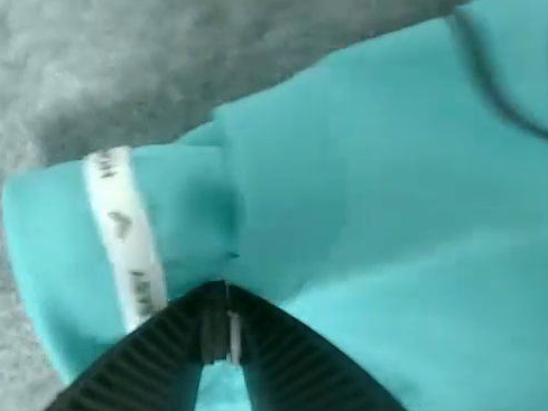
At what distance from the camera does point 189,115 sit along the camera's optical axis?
13.0cm

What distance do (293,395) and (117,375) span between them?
0.033m

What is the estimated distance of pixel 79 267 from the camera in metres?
0.117

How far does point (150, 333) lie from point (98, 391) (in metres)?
0.020

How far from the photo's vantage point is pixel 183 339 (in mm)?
107

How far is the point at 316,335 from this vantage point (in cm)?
10.8

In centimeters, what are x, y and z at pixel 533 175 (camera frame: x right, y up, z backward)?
(6.3, 0.7, -12.6)

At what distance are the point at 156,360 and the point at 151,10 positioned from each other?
0.082 metres

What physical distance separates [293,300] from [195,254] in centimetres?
3.0

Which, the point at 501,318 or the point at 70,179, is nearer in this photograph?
the point at 70,179

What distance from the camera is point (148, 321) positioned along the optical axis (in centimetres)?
11.1

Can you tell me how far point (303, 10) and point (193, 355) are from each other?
0.085 metres

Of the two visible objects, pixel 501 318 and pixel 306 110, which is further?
pixel 501 318

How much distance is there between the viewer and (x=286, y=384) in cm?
9.5

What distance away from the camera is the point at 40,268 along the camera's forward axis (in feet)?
0.388

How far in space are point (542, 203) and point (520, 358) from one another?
4.6cm

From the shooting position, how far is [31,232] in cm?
11.7

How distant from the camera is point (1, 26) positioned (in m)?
0.124

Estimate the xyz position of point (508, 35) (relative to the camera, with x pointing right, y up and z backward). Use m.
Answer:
(0.053, 0.038, -0.117)

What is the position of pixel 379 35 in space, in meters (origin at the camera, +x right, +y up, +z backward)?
(0.026, 0.041, -0.125)
